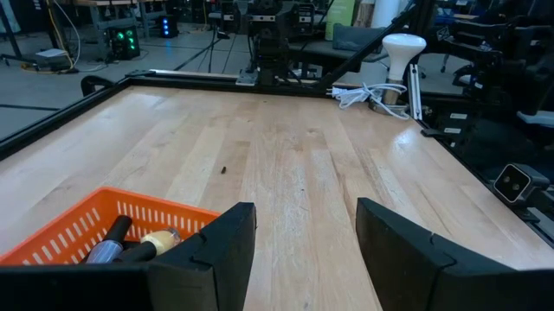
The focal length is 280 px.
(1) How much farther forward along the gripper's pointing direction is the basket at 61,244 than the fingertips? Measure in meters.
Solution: About 0.099 meters, forward only.
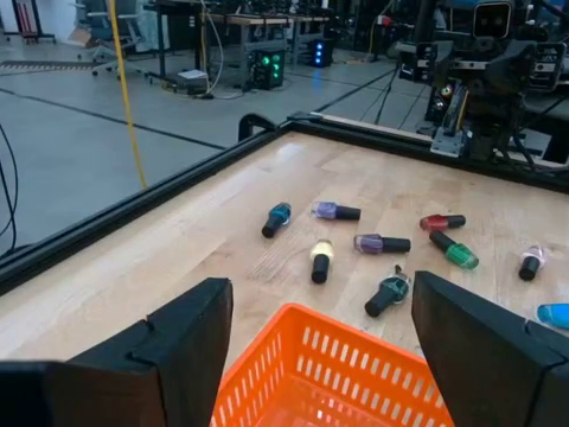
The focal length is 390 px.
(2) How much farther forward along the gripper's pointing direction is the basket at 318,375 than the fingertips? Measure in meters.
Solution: About 0.121 meters, forward only.
